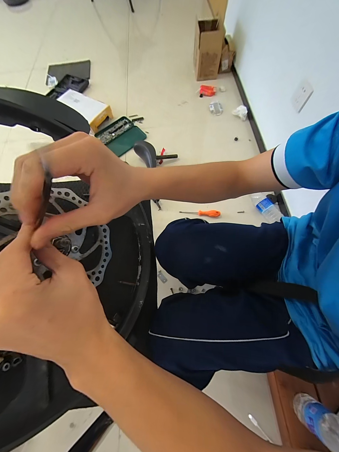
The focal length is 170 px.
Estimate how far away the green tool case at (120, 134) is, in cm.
113.2
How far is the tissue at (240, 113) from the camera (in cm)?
111.6
